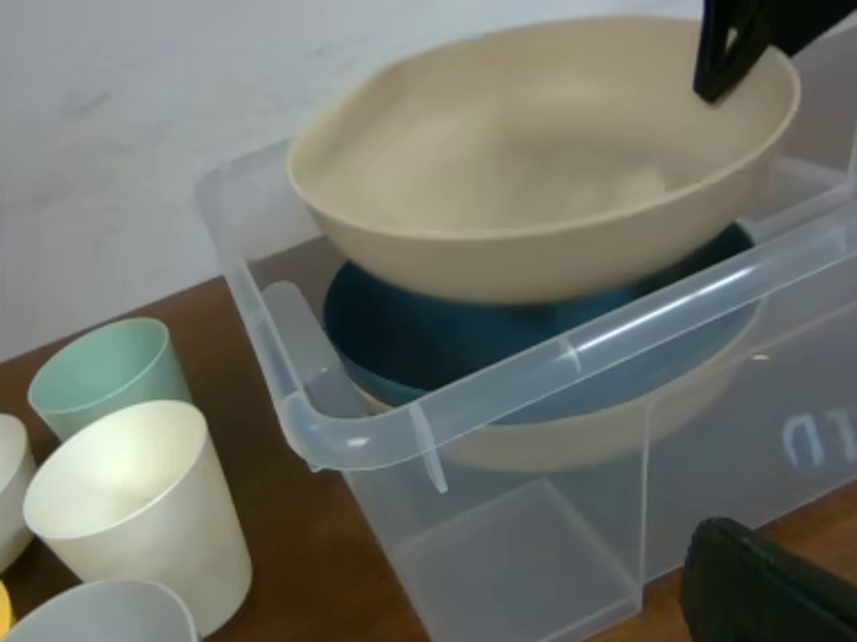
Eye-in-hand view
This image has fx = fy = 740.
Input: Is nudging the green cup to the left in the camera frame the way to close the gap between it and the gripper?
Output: no
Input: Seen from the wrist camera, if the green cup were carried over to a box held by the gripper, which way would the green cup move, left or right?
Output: right
